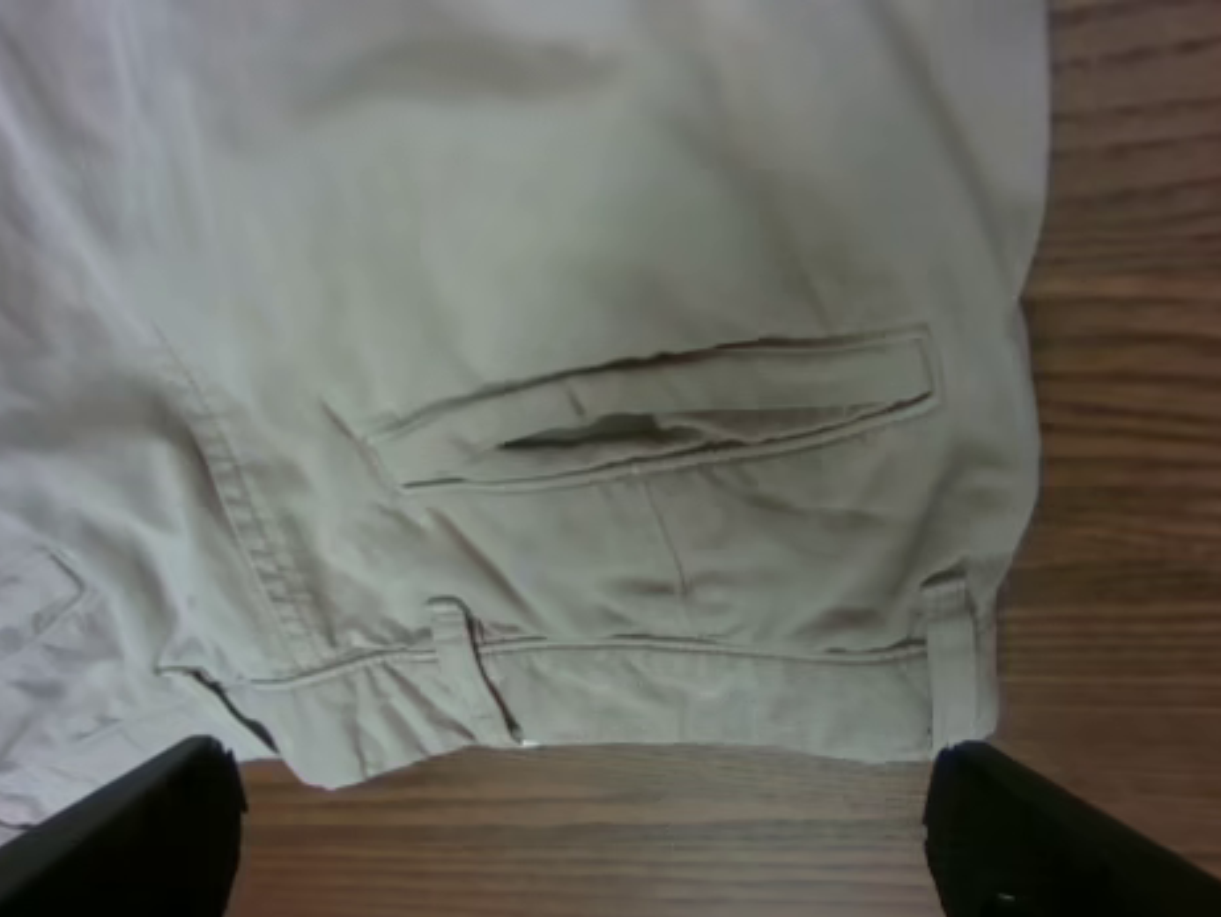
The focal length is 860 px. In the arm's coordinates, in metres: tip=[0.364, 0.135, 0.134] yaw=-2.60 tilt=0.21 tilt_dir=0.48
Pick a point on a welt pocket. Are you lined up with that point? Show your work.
Welt pocket: at (762, 397)
Spot straight below the gripper: (698, 390)
Gap right in the image ≈ 0.016 m
Gap up in the image ≈ 0.000 m
Image right, in the arm's axes = (cos(yaw), sin(yaw)) = (cos(-2.60), sin(-2.60)) = (-0.857, -0.516)
Image up, in the arm's axes = (-sin(yaw), cos(yaw)) = (0.516, -0.857)
Move = gap right × image right + gap up × image up = 0.016 × (-0.857, -0.516) + 0.000 × (0.516, -0.857) = (-0.014, -0.008) m
Target = tip + move = (0.364, 0.135) + (-0.014, -0.008) = (0.350, 0.127) m
Distance to move = √((-0.014)² + (-0.008)²) = 0.016 m
Lined up (within 0.02 m)? 0.016 < 0.02, so yes
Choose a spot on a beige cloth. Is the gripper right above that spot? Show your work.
Beige cloth: at (387, 366)
Spot straight below the gripper: (698, 390)
Gap right in the image ≈ -0.087 m
Gap up in the image ≈ 0.000 m
Image right, in the arm's axes = (cos(yaw), sin(yaw)) = (cos(-2.60), sin(-2.60)) = (-0.857, -0.516)
Image up, in the arm's axes = (-sin(yaw), cos(yaw)) = (0.516, -0.857)
Move = gap right × image right + gap up × image up = -0.087 × (-0.857, -0.516) + 0.000 × (0.516, -0.857) = (0.075, 0.045) m
Target = tip + move = (0.364, 0.135) + (0.075, 0.045) = (0.439, 0.180) m
Distance to move = √(0.075² + 0.045²) = 0.087 m
Lined up (within 0.02 m)? 0.087 ≥ 0.02, so no
